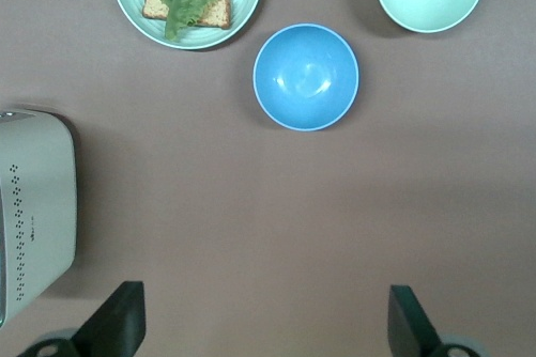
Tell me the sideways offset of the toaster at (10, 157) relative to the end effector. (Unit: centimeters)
left by 30 centimeters

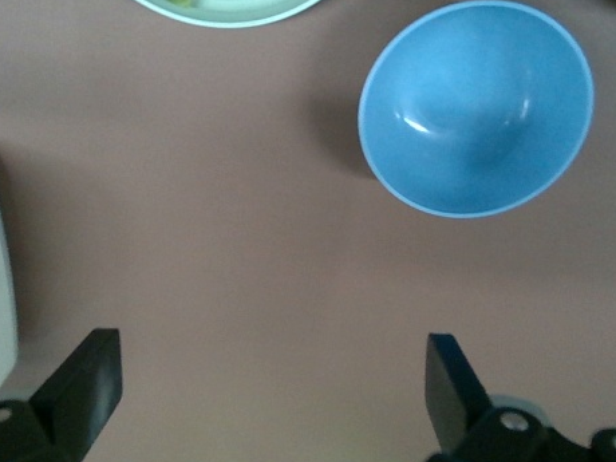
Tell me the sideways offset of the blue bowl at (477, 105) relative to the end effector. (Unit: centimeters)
right by 12 centimeters

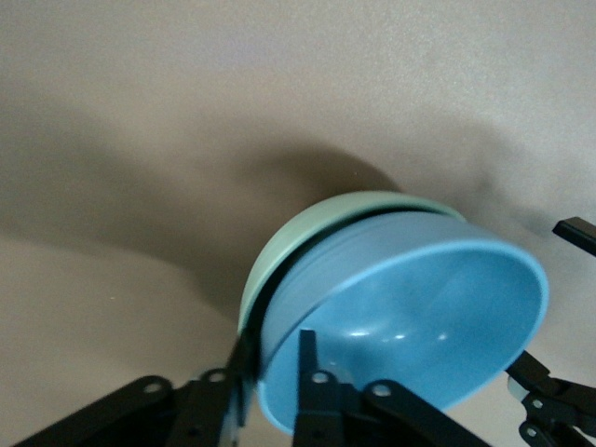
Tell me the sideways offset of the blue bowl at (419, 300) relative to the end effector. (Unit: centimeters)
right by 8 centimeters

